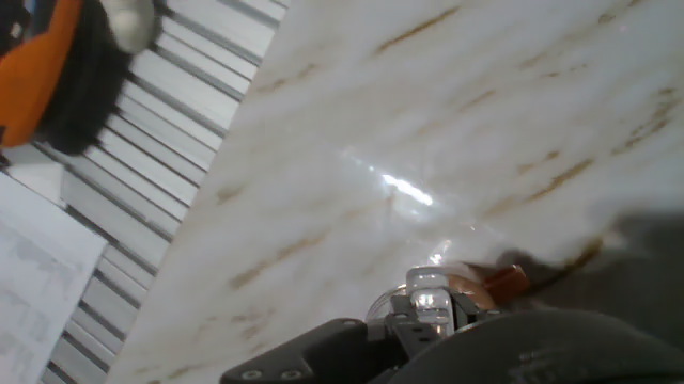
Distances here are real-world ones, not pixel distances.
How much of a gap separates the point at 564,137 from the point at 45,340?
0.639m

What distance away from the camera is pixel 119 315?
0.574m

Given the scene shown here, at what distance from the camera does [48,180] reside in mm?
608

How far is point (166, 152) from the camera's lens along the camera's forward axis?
22.29 inches

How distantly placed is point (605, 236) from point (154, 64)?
51.8 cm

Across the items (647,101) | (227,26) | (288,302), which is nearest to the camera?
(647,101)

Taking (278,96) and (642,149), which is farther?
(278,96)

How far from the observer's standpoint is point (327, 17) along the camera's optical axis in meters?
0.518

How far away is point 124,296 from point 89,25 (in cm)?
30.8

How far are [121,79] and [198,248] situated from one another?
0.751 feet

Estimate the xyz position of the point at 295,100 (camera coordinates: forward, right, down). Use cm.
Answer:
(52.3, -5.8, -10.1)

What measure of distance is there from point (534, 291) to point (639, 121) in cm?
17.9

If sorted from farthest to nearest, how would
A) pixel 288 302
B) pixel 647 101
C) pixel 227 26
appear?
pixel 227 26, pixel 288 302, pixel 647 101

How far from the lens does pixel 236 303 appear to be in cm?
53.2

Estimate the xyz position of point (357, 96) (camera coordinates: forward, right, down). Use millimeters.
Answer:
(504, 9, -102)

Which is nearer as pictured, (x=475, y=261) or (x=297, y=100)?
(x=475, y=261)

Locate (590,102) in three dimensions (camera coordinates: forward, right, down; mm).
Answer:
(444, 221, -83)

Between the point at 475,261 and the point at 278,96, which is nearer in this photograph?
the point at 475,261

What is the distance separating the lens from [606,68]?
17.35 inches

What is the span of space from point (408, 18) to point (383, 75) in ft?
0.203

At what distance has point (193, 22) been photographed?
0.564 metres

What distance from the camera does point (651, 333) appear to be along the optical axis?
0.427 metres

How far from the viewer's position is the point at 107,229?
58.3cm
